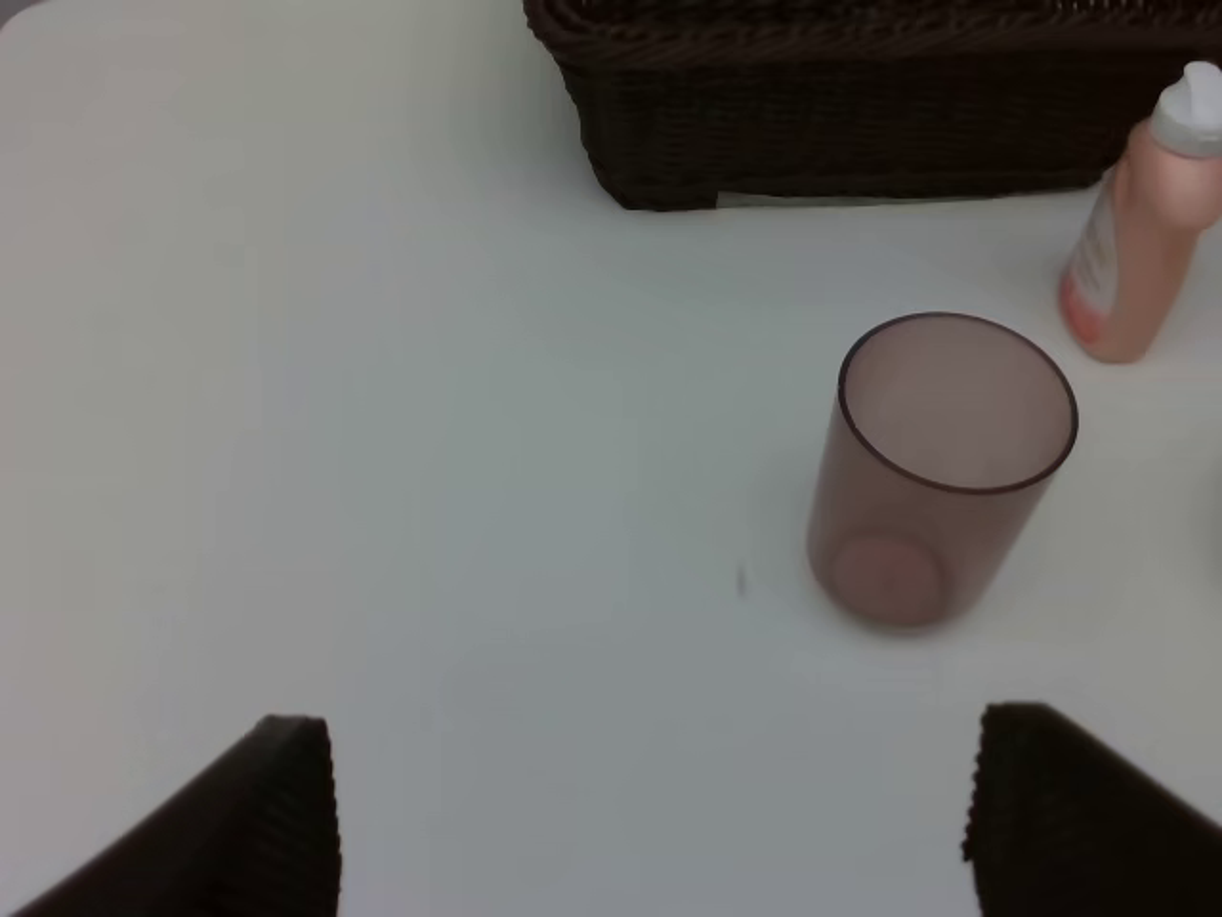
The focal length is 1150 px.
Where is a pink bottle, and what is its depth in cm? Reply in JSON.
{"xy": [1159, 199], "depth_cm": 41.9}
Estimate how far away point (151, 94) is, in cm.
57.3
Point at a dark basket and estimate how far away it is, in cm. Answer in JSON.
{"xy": [707, 100], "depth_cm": 46.9}
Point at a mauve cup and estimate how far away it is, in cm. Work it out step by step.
Position in the image: (951, 430)
Edges: (912, 626), (976, 319)
Apparent size = √((976 - 912)² + (626 - 319)²) = 314 px
True size ≈ 10.3 cm
Depth = focal length · true size / apparent size = 1150 · 10.3 / 314 = 37.7 cm
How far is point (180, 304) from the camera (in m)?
0.491
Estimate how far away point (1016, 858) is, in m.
0.111
